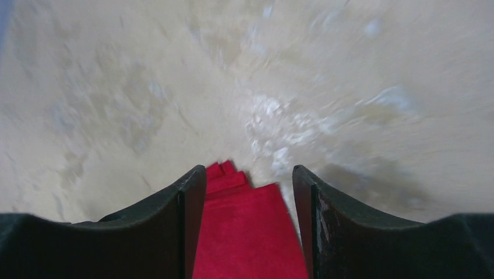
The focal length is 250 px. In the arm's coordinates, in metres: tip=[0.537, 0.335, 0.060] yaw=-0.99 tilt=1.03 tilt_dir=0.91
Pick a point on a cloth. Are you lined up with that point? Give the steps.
Cloth: pixel (249, 246)
Where the gripper would land if it went straight down: (276, 166)
Gap right in the picture: about -0.024 m
Gap up in the picture: about -0.062 m
Picture right, in the arm's axes = (cos(yaw), sin(yaw)) = (cos(-0.99), sin(-0.99)) = (0.549, -0.836)
Picture up, in the arm's axes = (-sin(yaw), cos(yaw)) = (0.836, 0.549)
Move = gap right * picture right + gap up * picture up = -0.024 * (0.549, -0.836) + (-0.062) * (0.836, 0.549) = (-0.065, -0.014) m
New position = tip + move = (0.537, 0.335) + (-0.065, -0.014) = (0.472, 0.321) m
Length of the move = sqrt((-0.065)^2 + (-0.014)^2) = 0.066 m
Lined up (within 0.02 m)? 0.066 >= 0.02, so no
